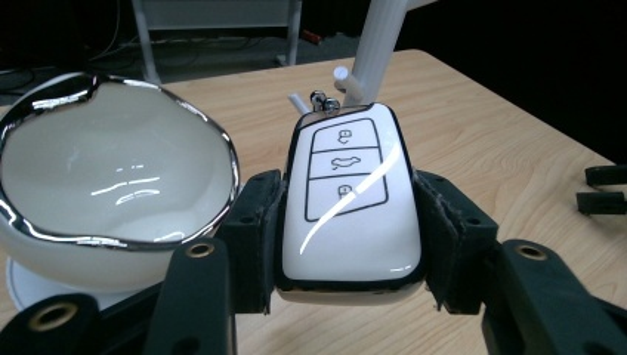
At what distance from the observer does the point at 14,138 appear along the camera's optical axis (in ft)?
0.505

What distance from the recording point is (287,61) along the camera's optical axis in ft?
5.722

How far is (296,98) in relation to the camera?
22.9 cm

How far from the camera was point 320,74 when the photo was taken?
49.9 centimetres

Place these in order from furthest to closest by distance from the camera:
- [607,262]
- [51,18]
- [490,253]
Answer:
[51,18]
[607,262]
[490,253]

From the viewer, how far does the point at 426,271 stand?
83mm

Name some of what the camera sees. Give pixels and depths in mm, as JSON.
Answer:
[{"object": "tabletop", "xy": [502, 148], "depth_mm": 430}, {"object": "white bowl", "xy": [111, 184], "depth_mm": 229}, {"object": "white car key fob", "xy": [348, 200], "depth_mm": 92}]

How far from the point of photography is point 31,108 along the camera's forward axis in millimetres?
154

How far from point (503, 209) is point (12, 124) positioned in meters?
0.401

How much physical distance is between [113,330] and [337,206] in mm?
58

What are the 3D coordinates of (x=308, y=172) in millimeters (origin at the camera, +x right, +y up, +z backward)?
(-2, 2, -100)

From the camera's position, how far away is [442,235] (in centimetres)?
7.7

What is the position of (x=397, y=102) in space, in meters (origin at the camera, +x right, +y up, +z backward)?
(0.123, 0.111, -0.473)

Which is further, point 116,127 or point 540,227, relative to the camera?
point 540,227

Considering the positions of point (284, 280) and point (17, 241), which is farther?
point (17, 241)

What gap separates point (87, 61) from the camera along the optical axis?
1.560 m

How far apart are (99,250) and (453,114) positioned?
46.5 cm

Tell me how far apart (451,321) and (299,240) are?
0.214 metres
